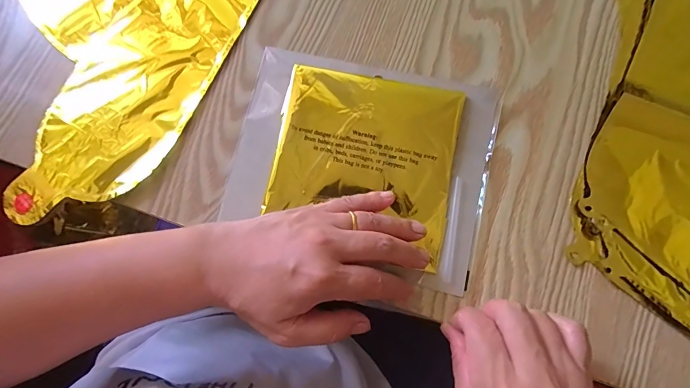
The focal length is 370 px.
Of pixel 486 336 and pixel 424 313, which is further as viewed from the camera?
pixel 424 313

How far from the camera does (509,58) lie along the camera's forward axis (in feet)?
1.038

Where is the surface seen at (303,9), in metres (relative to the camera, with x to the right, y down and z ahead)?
(-0.037, -0.161, 0.327)

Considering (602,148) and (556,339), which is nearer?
(556,339)

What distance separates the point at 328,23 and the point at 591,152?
241 millimetres

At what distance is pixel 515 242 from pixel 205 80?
0.280m

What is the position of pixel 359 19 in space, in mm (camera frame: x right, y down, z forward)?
(12, -151, 324)

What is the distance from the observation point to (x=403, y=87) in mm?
305

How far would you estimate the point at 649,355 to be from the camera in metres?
0.267

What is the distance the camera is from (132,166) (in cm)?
29.3

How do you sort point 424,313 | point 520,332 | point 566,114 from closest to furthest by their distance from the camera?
point 520,332
point 424,313
point 566,114

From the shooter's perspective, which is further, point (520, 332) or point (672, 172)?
point (672, 172)

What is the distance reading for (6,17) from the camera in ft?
1.078

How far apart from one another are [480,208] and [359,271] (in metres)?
0.116

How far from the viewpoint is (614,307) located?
0.274m

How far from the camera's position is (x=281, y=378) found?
316mm

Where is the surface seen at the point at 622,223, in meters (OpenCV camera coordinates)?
(0.210, 0.023, 0.283)

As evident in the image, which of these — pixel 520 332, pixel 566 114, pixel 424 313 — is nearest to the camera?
pixel 520 332

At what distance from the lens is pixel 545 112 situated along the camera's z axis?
30.6 centimetres

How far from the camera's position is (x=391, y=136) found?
292 millimetres

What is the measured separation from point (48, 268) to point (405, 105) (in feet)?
0.870

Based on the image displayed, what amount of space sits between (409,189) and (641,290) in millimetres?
184

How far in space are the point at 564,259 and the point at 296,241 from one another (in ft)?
0.662
